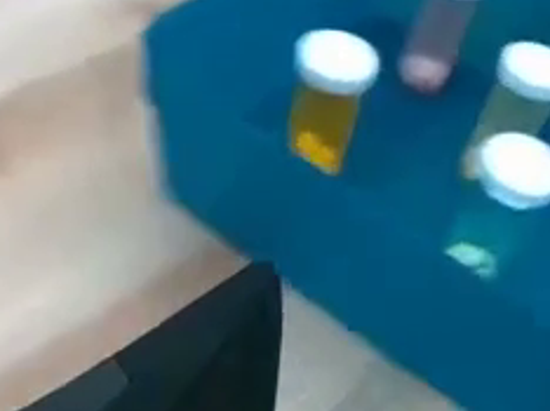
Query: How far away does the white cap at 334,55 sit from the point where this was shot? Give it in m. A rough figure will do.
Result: 0.26 m
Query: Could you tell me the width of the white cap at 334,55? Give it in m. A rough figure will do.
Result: 0.03 m
